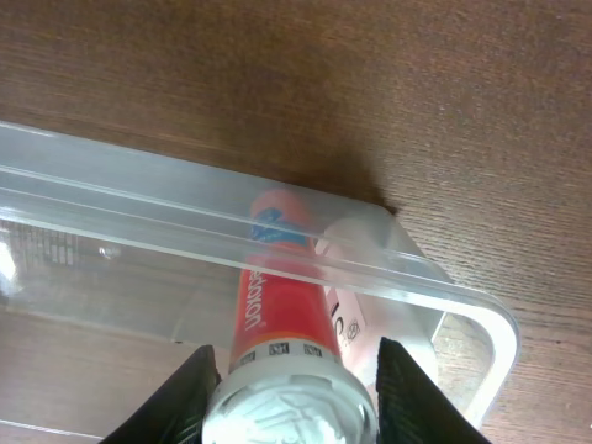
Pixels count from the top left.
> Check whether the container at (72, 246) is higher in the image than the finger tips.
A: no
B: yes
B: yes
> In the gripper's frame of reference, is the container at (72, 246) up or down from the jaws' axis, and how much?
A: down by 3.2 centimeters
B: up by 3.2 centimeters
A: down by 3.2 centimeters
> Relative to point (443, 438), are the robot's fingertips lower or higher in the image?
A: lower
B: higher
B: higher
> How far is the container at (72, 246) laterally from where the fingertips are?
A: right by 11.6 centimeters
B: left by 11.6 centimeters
B: left by 11.6 centimeters
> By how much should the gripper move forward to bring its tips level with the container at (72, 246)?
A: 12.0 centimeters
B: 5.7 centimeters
A: 12.0 centimeters
